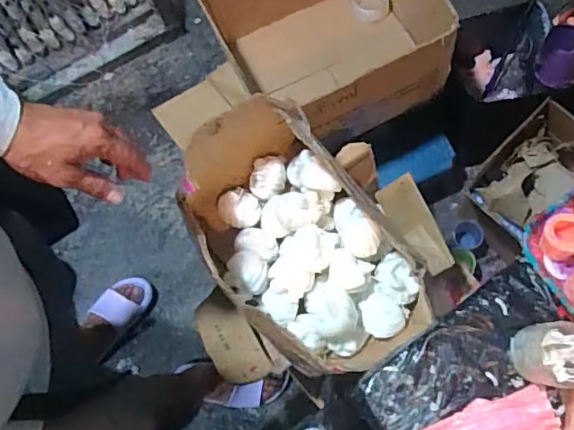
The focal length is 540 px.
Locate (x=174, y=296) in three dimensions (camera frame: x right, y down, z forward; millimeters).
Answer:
(-272, 201, 1414)

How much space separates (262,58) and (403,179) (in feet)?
1.542

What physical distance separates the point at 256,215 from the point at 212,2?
52.9 cm

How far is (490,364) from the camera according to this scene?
611 millimetres

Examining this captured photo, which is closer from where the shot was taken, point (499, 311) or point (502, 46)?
point (499, 311)

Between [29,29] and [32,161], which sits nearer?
[32,161]

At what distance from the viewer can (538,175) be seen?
1.077 m

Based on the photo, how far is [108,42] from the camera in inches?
63.71

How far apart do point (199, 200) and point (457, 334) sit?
0.469m

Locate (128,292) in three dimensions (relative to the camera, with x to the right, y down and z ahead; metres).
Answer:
(-0.374, 0.186, 1.380)

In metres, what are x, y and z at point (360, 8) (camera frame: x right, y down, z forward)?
(0.167, -0.462, 1.163)

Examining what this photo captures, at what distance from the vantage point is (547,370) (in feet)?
1.706

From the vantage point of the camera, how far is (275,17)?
3.993 ft

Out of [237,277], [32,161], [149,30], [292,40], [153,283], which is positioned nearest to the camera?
[32,161]

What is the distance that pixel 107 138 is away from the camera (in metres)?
0.553

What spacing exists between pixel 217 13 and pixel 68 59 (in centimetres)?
62.9

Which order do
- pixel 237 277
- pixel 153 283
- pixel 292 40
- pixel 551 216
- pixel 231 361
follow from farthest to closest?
pixel 153 283
pixel 292 40
pixel 231 361
pixel 237 277
pixel 551 216

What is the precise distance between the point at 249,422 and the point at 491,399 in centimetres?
78.6

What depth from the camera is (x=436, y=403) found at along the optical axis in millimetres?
612

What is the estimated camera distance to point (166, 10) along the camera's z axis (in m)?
1.599

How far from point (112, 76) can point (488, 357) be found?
53.40 inches

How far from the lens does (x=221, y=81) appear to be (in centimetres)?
124.2

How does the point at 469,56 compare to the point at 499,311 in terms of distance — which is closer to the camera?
the point at 499,311
